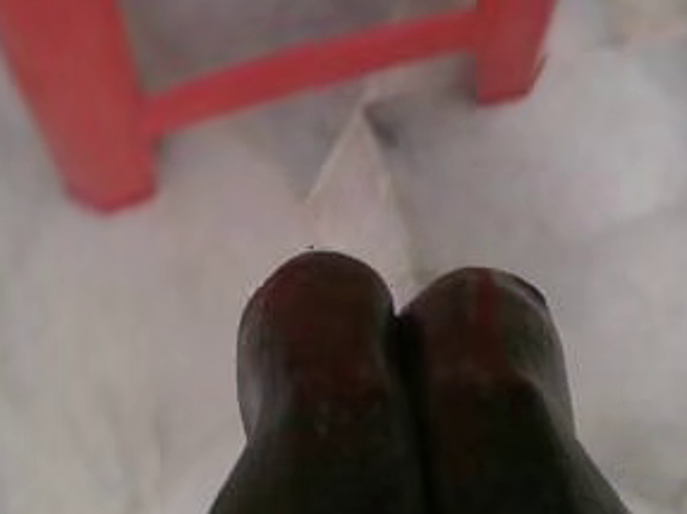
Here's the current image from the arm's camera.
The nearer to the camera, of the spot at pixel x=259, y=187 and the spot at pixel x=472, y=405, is the spot at pixel x=472, y=405.
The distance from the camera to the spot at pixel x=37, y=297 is 25.8 in.
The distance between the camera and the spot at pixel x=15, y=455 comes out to 25.0 in.
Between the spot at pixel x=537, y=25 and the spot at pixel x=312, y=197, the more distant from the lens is the spot at pixel x=312, y=197.
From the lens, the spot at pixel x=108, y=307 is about 25.7 in away.
